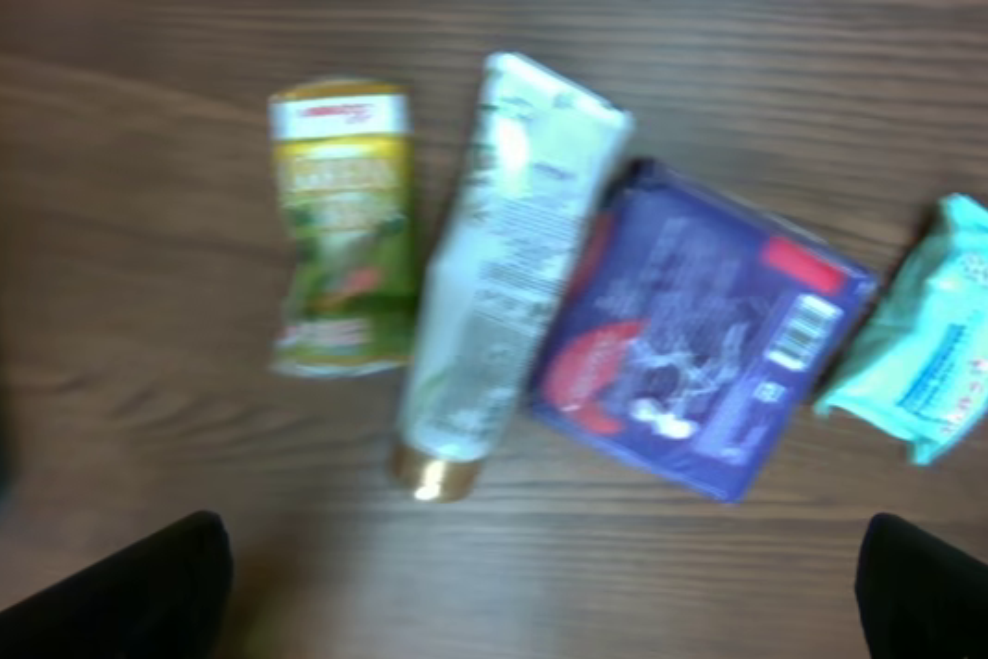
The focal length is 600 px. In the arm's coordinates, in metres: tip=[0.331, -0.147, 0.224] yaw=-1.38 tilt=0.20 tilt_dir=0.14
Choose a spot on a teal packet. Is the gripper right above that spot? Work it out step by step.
Teal packet: at (970, 313)
Spot straight below the gripper: (528, 301)
Error right in the picture ≈ 0.218 m
Error up in the picture ≈ -0.005 m
Picture right, in the arm's axes = (cos(yaw), sin(yaw)) = (cos(-1.38), sin(-1.38)) = (0.190, -0.982)
Picture up, in the arm's axes = (-sin(yaw), cos(yaw)) = (0.982, 0.190)
Move = error right × picture right + error up × picture up = 0.218 × (0.190, -0.982) + (-0.005) × (0.982, 0.190) = (0.037, -0.215) m
New position = tip + move = (0.331, -0.147) + (0.037, -0.215) = (0.368, -0.362) m
Distance to move = √(0.037² + (-0.215)²) = 0.218 m
Lined up (within 0.02 m)? 0.218 ≥ 0.02, so no
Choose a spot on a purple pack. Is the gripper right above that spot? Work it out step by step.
Purple pack: at (715, 298)
Spot straight below the gripper: (528, 301)
Error right in the picture ≈ 0.082 m
Error up in the picture ≈ 0.006 m
Picture right, in the arm's axes = (cos(yaw), sin(yaw)) = (cos(-1.38), sin(-1.38)) = (0.190, -0.982)
Picture up, in the arm's axes = (-sin(yaw), cos(yaw)) = (0.982, 0.190)
Move = error right × picture right + error up × picture up = 0.082 × (0.190, -0.982) + 0.006 × (0.982, 0.190) = (0.021, -0.079) m
New position = tip + move = (0.331, -0.147) + (0.021, -0.079) = (0.352, -0.226) m
Distance to move = √(0.021² + (-0.079)²) = 0.082 m
Lined up (within 0.02 m)? 0.082 ≥ 0.02, so no
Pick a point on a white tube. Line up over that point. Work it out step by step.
White tube: at (552, 130)
Spot straight below the gripper: (528, 301)
Error right in the picture ≈ 0.010 m
Error up in the picture ≈ 0.077 m
Picture right, in the arm's axes = (cos(yaw), sin(yaw)) = (cos(-1.38), sin(-1.38)) = (0.190, -0.982)
Picture up, in the arm's axes = (-sin(yaw), cos(yaw)) = (0.982, 0.190)
Move = error right × picture right + error up × picture up = 0.010 × (0.190, -0.982) + 0.077 × (0.982, 0.190) = (0.078, 0.005) m
New position = tip + move = (0.331, -0.147) + (0.078, 0.005) = (0.409, -0.142) m
Distance to move = √(0.078² + 0.005²) = 0.078 m
Lined up to begin with (within 0.02 m)? 0.078 ≥ 0.02, so no
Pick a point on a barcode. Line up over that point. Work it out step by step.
Barcode: at (815, 313)
Spot straight below the gripper: (528, 301)
Error right in the picture ≈ 0.126 m
Error up in the picture ≈ 0.000 m
Picture right, in the arm's axes = (cos(yaw), sin(yaw)) = (cos(-1.38), sin(-1.38)) = (0.190, -0.982)
Picture up, in the arm's axes = (-sin(yaw), cos(yaw)) = (0.982, 0.190)
Move = error right × picture right + error up × picture up = 0.126 × (0.190, -0.982) + 0.000 × (0.982, 0.190) = (0.024, -0.124) m
New position = tip + move = (0.331, -0.147) + (0.024, -0.124) = (0.355, -0.271) m
Distance to move = √(0.024² + (-0.124)²) = 0.126 m
Lined up to begin with (within 0.02 m)? 0.126 ≥ 0.02, so no
